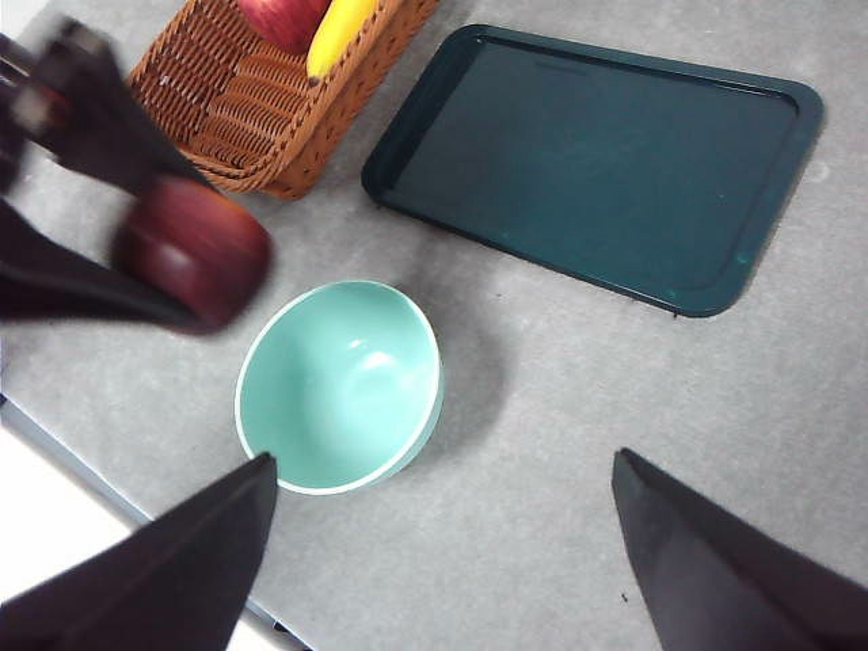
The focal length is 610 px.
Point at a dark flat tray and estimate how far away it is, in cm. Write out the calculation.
Pixel: (598, 164)
Endpoints: (416, 83), (780, 213)
Span in pixels = √((780 − 416)² + (213 − 83)²) = 387 px
True span ≈ 27.0 cm
Distance = focal length × true span / span in pixels = 610 × 27.0 / 387 = 42.6 cm
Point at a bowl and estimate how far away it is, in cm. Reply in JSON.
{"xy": [341, 384], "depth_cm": 37.7}
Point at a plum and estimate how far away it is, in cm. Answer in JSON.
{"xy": [198, 258], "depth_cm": 20.5}
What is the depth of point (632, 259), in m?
0.359
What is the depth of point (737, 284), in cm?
33.3
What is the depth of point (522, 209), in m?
0.397
